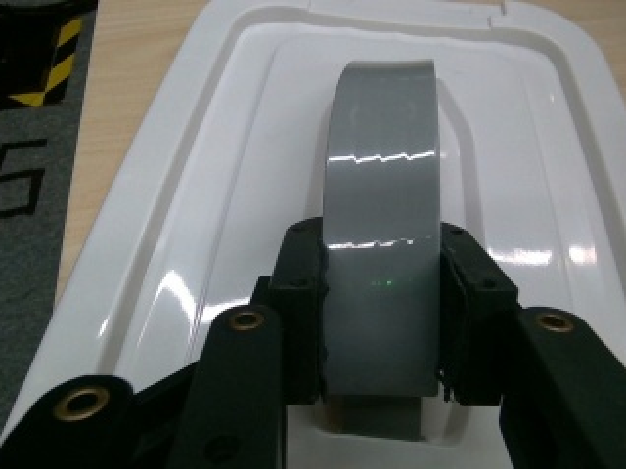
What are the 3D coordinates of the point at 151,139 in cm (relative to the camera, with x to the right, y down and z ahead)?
(-5.5, -3.2, 14.8)

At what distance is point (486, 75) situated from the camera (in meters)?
0.16

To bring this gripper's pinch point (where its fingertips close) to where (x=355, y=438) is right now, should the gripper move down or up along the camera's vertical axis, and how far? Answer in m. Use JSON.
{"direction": "down", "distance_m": 0.036}

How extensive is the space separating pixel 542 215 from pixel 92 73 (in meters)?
0.18

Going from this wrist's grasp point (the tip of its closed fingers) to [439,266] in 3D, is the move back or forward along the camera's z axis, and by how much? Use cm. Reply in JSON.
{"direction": "back", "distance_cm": 2.7}

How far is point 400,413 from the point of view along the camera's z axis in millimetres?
92

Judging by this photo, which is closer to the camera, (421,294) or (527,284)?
(421,294)

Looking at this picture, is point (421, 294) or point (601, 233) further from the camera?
point (601, 233)

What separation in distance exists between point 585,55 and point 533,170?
6.6 cm

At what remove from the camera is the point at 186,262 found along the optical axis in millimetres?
128

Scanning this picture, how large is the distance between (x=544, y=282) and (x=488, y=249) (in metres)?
0.02

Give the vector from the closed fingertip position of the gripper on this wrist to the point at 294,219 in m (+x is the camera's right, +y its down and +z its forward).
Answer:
(-0.022, -0.012, 0.022)

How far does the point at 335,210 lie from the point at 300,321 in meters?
0.03

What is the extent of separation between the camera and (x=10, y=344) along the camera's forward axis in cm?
76.1

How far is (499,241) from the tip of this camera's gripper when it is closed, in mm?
43

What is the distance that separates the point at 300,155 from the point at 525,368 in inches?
4.16

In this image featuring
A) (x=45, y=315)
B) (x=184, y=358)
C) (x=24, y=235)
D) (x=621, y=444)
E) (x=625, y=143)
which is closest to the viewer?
(x=621, y=444)

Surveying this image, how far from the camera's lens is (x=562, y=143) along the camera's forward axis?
145 mm

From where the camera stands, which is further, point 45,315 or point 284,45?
point 45,315

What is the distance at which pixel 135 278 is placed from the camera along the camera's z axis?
0.403 ft

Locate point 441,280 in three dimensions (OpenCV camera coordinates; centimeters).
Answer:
(2.6, 1.0, 8.6)

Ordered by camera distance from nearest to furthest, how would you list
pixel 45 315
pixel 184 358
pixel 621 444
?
pixel 621 444 < pixel 184 358 < pixel 45 315

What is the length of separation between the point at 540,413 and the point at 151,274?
10.4 cm

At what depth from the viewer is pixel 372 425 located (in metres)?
0.09

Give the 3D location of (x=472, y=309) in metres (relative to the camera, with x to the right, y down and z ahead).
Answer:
(0.028, 0.013, 0.073)

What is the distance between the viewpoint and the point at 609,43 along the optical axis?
0.601ft

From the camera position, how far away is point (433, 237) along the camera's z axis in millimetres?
85
